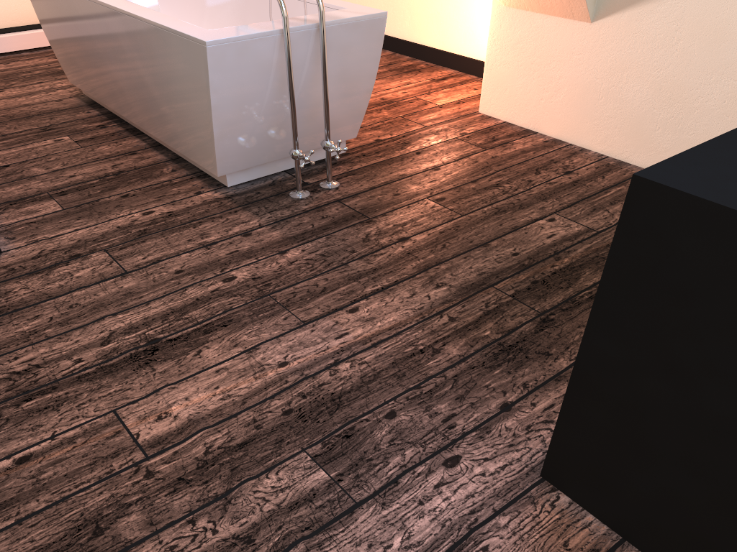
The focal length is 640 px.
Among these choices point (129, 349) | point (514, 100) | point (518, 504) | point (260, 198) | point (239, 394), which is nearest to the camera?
point (518, 504)

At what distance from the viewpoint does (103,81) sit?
3.20m

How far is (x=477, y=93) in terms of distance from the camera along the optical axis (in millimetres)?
3860

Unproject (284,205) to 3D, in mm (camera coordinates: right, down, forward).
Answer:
(-344, -393, 2618)

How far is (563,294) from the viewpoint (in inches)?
82.4

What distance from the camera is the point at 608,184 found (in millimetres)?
2792

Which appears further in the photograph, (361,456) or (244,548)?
(361,456)

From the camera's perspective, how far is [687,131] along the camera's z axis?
2712mm

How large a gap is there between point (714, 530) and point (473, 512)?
1.56 ft

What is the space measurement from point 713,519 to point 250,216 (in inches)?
75.3

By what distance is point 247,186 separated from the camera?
2.77 meters

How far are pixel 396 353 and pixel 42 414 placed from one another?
3.15ft

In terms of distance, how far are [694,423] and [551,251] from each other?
130 centimetres

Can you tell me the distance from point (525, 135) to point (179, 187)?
5.72ft

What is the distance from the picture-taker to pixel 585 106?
3044mm

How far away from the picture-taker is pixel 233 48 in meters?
2.23

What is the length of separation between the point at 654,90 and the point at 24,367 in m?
2.64

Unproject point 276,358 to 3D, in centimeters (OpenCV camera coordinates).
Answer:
(-27, 16, 183)

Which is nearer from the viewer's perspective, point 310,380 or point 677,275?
point 677,275

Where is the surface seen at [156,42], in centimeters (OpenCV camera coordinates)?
(-82, -100, 246)

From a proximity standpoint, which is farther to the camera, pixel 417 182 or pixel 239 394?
pixel 417 182

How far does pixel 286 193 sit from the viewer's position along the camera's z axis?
8.90ft

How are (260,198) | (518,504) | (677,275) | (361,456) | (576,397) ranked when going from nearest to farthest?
(677,275) < (576,397) < (518,504) < (361,456) < (260,198)
